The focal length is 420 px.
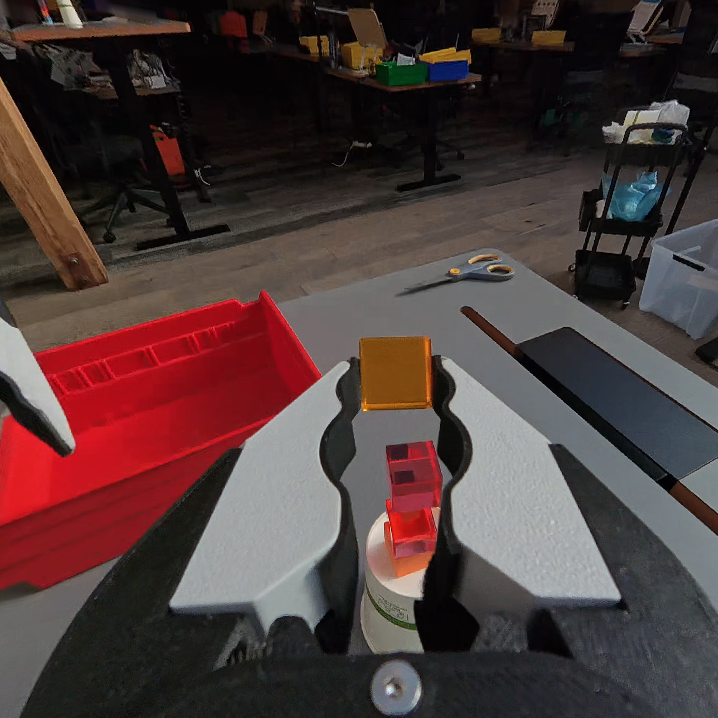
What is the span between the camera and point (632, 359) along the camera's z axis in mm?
514

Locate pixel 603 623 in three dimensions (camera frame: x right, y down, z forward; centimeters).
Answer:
(3.6, 3.9, 5.3)

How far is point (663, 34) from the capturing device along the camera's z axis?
373.1cm

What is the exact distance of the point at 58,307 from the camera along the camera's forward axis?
232.4cm

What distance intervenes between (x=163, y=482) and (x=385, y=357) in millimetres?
281

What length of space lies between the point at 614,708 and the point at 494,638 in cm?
1.5

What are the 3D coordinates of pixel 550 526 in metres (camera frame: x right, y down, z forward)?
(0.035, 0.031, 0.069)

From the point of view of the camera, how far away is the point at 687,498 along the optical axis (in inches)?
14.24

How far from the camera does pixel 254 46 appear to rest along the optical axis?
4939mm

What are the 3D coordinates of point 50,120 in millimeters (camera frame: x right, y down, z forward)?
(-1805, -1392, 2873)

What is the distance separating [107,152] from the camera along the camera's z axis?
2.807 metres

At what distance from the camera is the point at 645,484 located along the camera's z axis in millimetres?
372

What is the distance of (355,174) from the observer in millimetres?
3775

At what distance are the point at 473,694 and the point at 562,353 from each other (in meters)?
0.560

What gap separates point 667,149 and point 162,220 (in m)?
3.013

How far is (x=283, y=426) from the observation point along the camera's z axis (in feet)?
0.335
